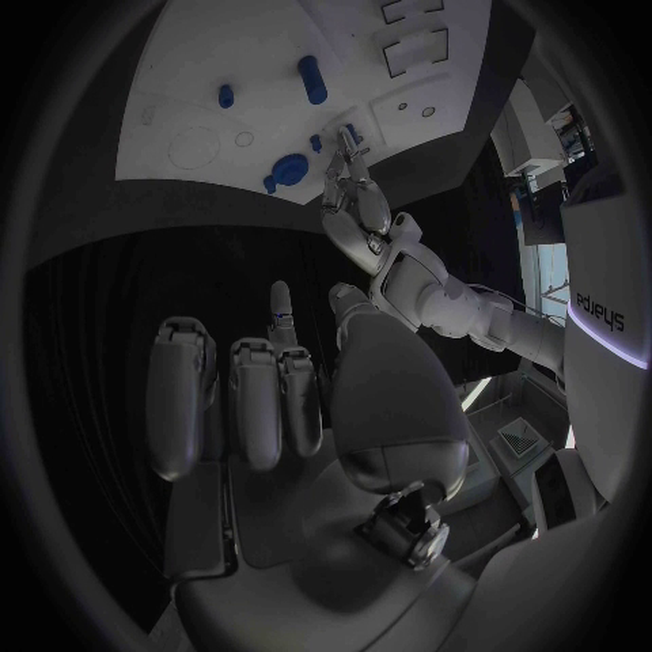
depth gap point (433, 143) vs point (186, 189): 5.6 cm.
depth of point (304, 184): 32.9 cm.
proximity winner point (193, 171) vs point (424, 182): Point (193, 171).
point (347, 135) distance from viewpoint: 18.8 cm.
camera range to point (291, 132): 18.7 cm.
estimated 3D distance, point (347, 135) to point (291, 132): 7.3 cm.
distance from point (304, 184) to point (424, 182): 40.2 cm.
